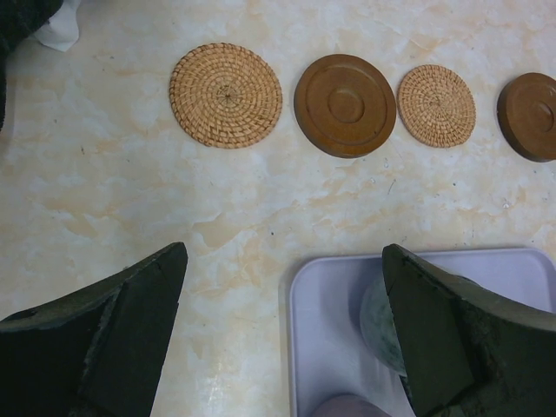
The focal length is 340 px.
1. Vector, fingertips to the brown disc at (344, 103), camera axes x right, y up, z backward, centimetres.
6.2, 12.7, -19.7
